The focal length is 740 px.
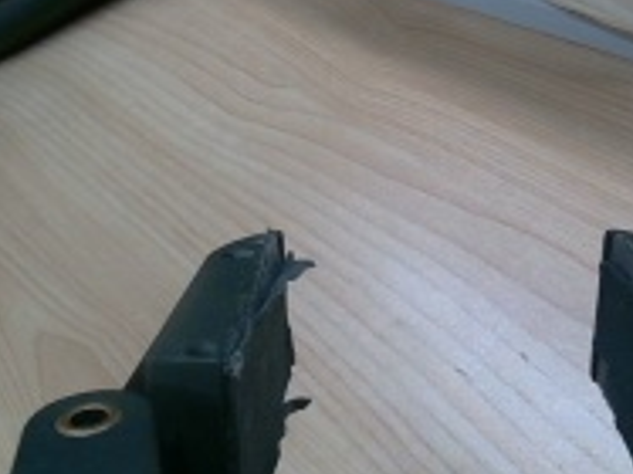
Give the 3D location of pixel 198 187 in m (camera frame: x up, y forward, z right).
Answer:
(0.018, 0.279, -0.043)

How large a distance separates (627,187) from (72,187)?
21.4 centimetres

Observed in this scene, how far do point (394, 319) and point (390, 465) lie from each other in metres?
0.043

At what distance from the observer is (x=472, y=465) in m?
0.181

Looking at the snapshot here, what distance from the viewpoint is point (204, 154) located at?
29.0 cm

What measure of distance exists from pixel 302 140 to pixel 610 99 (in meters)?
0.109

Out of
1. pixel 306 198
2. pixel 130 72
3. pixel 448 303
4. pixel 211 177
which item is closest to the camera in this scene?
pixel 448 303

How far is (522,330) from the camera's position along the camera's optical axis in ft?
0.645

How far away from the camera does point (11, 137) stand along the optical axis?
0.346 meters

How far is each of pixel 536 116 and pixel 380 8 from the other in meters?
0.096

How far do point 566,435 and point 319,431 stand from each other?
6.6cm

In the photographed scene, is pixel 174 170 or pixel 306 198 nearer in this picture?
pixel 306 198

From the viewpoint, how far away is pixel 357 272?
23.0 centimetres

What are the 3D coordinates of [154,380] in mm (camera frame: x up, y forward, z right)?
(-14, 73, -16)

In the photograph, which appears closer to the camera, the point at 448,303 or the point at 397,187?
the point at 448,303

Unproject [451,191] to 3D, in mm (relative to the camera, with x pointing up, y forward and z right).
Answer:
(15, 234, 44)

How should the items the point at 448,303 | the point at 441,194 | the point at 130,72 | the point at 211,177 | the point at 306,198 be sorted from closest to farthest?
the point at 448,303 → the point at 441,194 → the point at 306,198 → the point at 211,177 → the point at 130,72

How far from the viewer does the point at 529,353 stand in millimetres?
192

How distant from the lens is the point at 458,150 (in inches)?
9.56

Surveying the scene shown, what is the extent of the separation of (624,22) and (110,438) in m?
0.201

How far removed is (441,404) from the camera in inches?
7.61

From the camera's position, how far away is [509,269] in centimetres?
20.9

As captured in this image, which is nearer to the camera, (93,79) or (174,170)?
(174,170)
